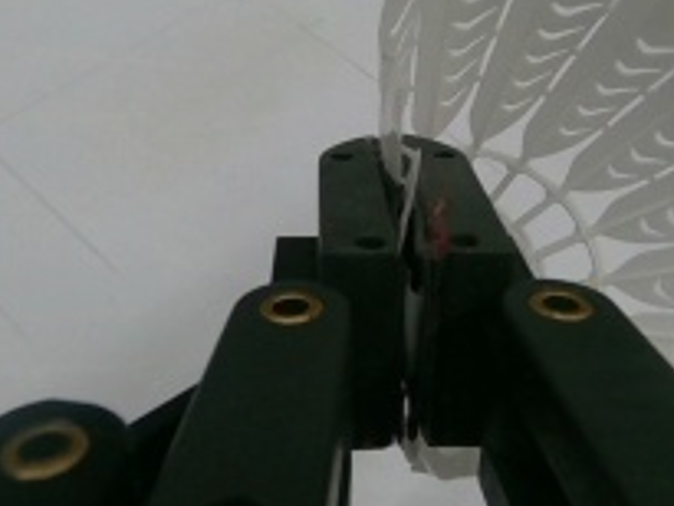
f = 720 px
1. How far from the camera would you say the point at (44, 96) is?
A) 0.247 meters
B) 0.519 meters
A
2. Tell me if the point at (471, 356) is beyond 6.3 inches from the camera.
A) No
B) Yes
A
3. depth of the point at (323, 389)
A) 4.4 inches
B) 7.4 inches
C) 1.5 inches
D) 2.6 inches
D
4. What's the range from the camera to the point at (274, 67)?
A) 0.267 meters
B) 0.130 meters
A
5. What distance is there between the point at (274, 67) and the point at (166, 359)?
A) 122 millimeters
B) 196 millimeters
A
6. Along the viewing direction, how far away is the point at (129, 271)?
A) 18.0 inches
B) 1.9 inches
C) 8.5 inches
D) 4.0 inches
C
